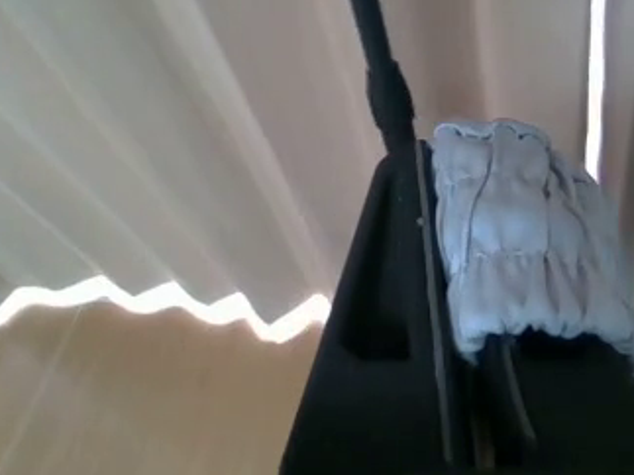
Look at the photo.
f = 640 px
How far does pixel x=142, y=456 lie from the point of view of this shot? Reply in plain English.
Pixel x=142, y=456 sits 1327mm from the camera.
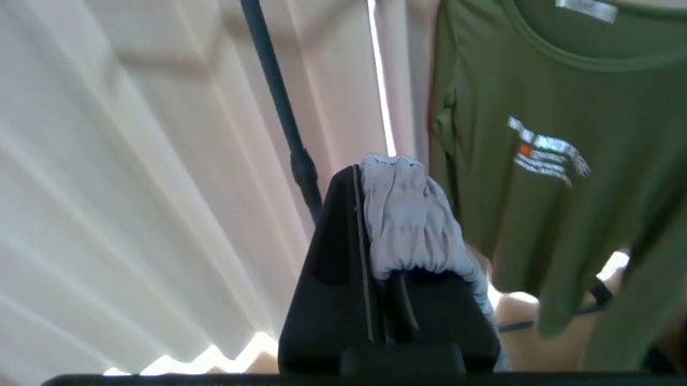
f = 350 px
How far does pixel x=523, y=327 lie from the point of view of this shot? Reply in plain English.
Pixel x=523, y=327 sits 1000mm from the camera.
